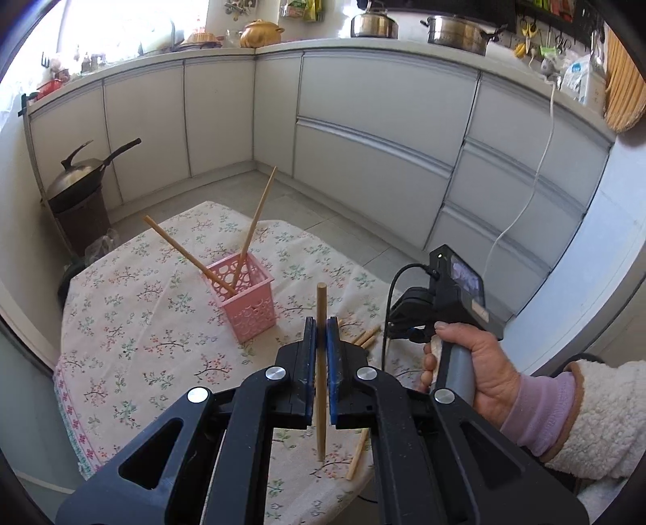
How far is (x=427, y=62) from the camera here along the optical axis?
511 mm

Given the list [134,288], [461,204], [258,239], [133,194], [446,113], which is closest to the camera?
[134,288]

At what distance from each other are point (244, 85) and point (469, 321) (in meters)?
1.43

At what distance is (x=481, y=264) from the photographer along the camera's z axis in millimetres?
705

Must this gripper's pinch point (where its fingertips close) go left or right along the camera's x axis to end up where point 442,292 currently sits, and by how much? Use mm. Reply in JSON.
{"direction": "right", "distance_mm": 117}

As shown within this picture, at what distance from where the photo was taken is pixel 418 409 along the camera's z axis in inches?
2.45

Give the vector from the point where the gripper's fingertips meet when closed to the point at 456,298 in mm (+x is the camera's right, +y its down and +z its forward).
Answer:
(119, -4, 67)

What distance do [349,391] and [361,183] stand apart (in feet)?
3.08

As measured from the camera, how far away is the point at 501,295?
680 mm

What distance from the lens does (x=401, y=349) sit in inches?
14.16

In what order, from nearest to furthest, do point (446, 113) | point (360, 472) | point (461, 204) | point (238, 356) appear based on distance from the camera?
1. point (360, 472)
2. point (238, 356)
3. point (446, 113)
4. point (461, 204)

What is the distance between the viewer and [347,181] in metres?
0.97

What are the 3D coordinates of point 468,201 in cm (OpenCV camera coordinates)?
(44.4, -19.2, 65.3)

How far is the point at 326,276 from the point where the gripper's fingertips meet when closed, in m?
0.33

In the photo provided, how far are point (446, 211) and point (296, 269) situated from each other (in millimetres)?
548

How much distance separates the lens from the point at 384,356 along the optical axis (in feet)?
1.15

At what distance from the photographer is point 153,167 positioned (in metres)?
0.96

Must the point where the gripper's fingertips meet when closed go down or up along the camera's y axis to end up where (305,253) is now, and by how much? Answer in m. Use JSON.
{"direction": "up", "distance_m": 0.057}

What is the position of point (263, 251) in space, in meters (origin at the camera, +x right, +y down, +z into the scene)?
(-0.122, -0.026, 0.502)

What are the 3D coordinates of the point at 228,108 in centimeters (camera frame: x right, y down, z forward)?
(-50.5, -82.7, 107.1)

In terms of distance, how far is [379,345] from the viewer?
14.30 inches

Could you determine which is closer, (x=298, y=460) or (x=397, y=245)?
(x=298, y=460)

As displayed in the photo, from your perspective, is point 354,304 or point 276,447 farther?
point 354,304

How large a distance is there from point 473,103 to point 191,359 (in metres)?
0.87

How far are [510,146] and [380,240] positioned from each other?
0.66m

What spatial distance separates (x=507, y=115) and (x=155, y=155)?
4.638 feet

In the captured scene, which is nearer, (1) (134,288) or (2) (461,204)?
(1) (134,288)
